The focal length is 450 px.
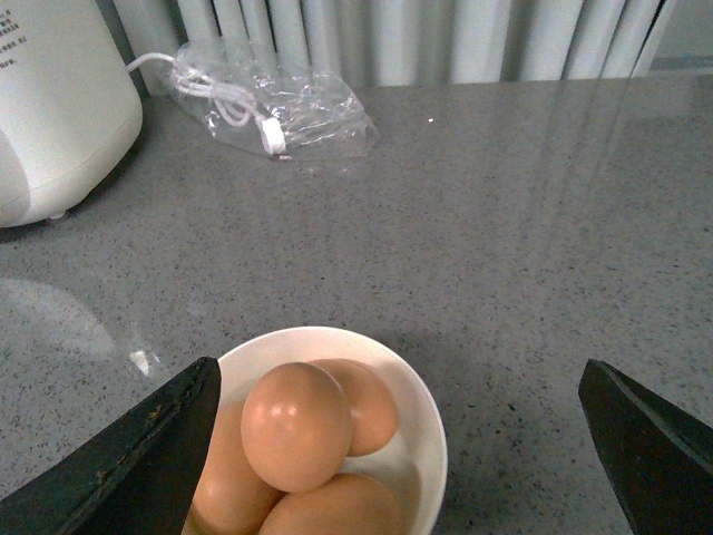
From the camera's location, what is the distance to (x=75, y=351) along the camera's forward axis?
0.276 m

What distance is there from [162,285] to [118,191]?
0.474ft

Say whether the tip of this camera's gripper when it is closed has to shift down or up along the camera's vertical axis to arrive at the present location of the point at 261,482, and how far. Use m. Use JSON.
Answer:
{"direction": "down", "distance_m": 0.062}

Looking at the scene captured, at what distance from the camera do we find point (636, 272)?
29.6 centimetres

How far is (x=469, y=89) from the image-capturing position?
0.506 m

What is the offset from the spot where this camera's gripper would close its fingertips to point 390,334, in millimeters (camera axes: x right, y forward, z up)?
(12, 171, -15)

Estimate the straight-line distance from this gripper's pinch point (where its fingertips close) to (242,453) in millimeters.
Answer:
111

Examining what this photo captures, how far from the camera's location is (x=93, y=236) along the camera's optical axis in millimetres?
355

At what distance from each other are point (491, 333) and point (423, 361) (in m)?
0.047

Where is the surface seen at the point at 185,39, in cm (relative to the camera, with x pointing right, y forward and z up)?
(-20.1, 51.4, 27.3)

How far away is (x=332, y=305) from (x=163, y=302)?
4.58 inches

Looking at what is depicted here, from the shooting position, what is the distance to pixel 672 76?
1.634 feet

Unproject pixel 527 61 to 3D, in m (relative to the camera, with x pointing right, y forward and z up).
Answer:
(0.198, 0.514, 0.247)

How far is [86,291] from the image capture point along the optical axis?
31.3cm

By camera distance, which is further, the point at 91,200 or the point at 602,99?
the point at 602,99

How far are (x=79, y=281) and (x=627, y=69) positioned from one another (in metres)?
0.592

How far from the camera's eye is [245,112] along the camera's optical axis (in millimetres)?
433

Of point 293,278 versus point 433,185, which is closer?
point 293,278

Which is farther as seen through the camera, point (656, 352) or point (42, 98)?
point (42, 98)

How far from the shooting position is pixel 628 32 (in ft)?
1.555

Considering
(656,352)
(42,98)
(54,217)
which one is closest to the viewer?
(656,352)

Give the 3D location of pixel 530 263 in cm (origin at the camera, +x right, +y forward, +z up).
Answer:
(12.1, 30.8, 0.7)

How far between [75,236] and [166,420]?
0.346m

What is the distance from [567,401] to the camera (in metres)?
0.235

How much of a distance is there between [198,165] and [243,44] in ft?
0.511

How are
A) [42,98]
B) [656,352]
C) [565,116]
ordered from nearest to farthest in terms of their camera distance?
[656,352] → [42,98] → [565,116]

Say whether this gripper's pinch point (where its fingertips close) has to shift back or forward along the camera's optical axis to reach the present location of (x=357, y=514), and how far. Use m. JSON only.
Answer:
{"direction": "forward", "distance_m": 0.064}
